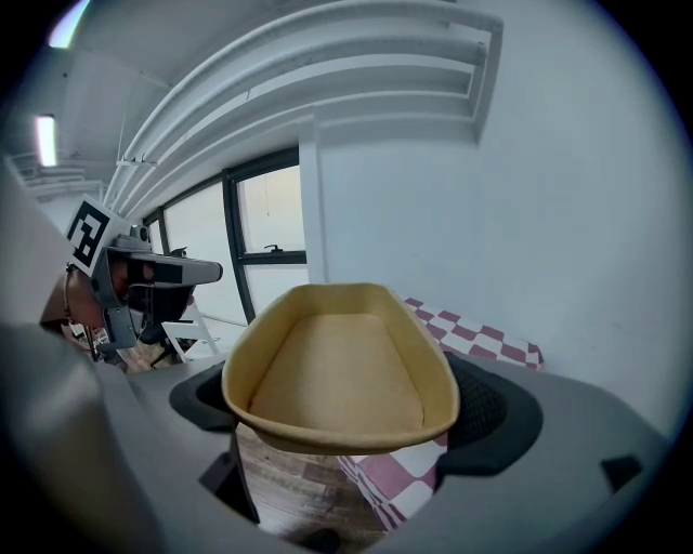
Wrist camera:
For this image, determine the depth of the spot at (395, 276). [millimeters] 944 millimeters.
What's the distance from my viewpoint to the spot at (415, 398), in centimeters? 9.7 centimeters.
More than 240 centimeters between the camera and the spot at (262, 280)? No.
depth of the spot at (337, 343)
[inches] 5.6 inches.
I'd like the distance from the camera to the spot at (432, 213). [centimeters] 80.3 centimeters.
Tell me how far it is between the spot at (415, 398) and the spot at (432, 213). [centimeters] 92.3 centimeters.
